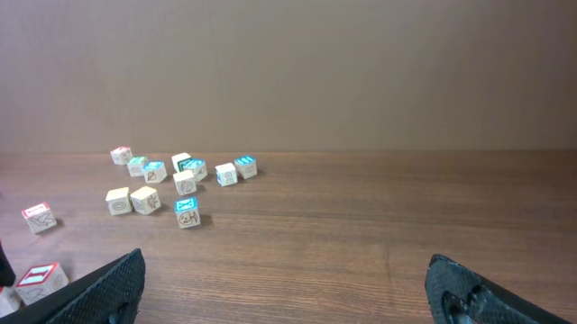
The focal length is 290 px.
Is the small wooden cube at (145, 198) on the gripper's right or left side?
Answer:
Left.
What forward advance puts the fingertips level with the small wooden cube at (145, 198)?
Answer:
30.9 centimetres.
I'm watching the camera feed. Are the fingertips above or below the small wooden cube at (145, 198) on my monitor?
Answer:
Below.
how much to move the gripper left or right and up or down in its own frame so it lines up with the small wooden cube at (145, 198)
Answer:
21.7 centimetres to the left, 16.7 centimetres down.
